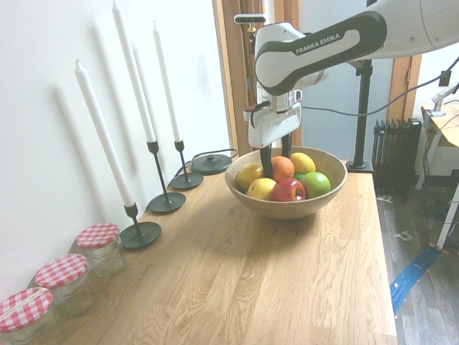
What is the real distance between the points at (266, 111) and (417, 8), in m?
0.358
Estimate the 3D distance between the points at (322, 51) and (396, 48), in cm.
11.5
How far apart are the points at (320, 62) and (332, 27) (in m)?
0.055
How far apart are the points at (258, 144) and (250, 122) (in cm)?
5.0
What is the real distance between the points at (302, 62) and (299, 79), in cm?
3.3
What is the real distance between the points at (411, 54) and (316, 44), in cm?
15.4
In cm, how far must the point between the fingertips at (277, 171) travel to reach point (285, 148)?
6.4
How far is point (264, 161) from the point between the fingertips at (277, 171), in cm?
7.3
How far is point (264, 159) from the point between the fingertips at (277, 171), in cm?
7.7
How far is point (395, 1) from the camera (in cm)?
48.9
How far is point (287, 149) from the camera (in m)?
0.870
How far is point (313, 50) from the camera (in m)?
0.550
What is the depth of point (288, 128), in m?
0.830
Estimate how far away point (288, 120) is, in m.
0.821
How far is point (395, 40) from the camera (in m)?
0.500
